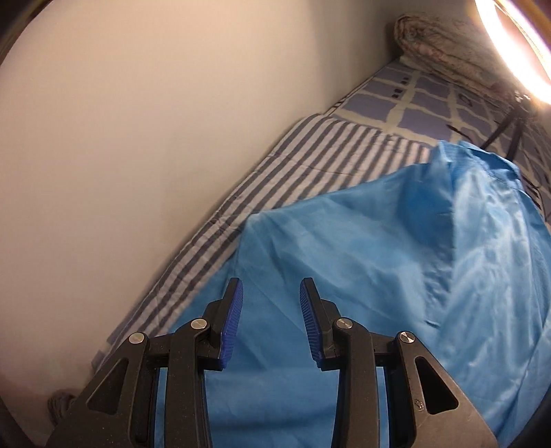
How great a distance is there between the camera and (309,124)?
383 millimetres

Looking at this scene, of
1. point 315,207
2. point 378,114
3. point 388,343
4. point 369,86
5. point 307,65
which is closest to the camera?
point 388,343

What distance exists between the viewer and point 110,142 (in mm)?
165

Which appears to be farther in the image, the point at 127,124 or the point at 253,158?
the point at 253,158

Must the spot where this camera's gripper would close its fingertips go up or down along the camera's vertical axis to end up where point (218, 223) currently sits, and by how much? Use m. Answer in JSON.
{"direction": "up", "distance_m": 0.041}

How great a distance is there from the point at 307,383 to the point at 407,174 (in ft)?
0.992

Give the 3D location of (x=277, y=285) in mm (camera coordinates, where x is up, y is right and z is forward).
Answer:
(-65, 9, 229)

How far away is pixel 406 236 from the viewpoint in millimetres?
225

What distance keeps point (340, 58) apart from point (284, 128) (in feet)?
0.919

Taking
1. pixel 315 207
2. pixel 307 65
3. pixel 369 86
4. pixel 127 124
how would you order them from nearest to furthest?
pixel 127 124
pixel 315 207
pixel 307 65
pixel 369 86

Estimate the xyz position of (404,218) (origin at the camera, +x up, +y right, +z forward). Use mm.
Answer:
(11, 176, 237)

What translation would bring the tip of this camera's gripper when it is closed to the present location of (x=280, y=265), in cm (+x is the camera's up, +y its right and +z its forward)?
(-0.7, 1.1, 10.8)

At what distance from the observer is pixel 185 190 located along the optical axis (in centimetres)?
27.7

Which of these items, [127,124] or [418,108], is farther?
[418,108]

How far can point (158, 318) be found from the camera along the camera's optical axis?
258 mm

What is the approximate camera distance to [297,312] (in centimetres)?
20.9

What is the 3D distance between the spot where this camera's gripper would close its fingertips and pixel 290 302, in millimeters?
101

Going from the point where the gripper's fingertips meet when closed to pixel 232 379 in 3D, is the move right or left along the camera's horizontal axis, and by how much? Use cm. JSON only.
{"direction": "left", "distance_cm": 4.2}

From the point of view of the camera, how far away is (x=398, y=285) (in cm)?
20.4

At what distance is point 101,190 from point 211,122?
16.8cm

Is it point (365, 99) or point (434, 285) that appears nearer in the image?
point (434, 285)

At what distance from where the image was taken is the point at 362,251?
0.756ft

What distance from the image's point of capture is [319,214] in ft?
0.838

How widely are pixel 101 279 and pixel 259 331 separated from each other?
0.222 m

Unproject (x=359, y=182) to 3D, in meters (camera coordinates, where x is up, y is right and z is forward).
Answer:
(0.065, 0.133, 0.288)

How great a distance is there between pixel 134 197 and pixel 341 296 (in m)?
0.267

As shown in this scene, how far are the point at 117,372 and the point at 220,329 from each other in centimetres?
4.5
